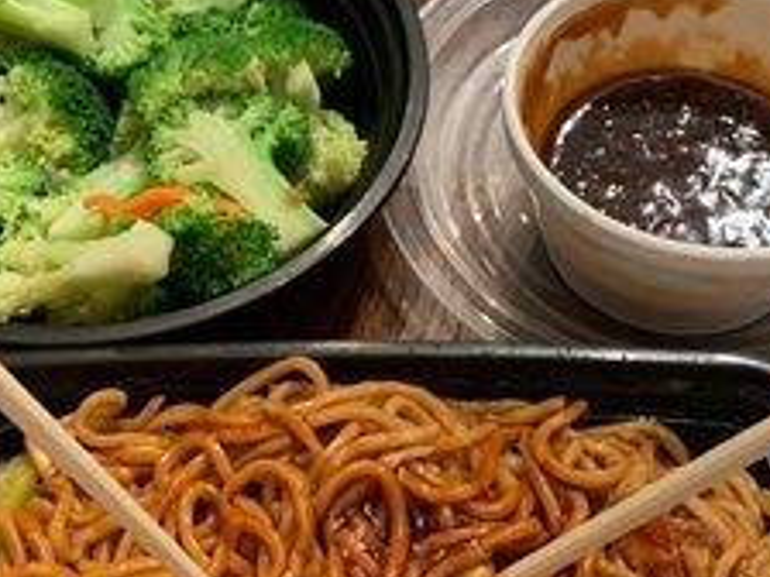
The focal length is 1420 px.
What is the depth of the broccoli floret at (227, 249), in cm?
38.8
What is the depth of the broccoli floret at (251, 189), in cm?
40.9
